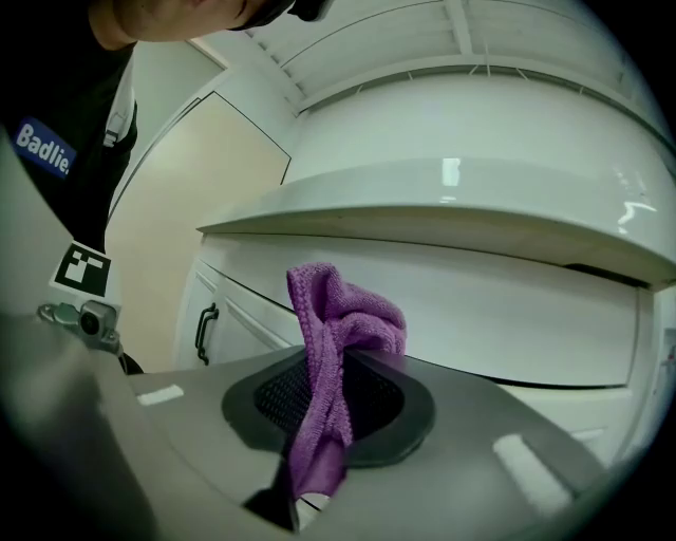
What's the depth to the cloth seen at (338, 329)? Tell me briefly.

0.093 metres or so.

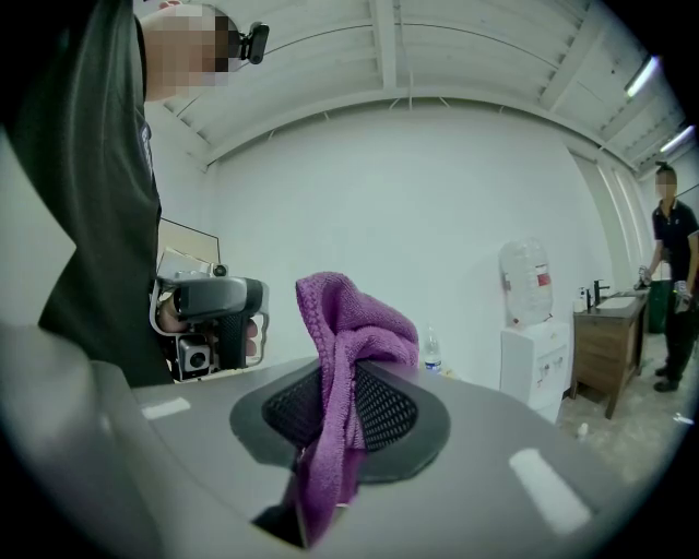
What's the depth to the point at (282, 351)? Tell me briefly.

1.019 metres or so.

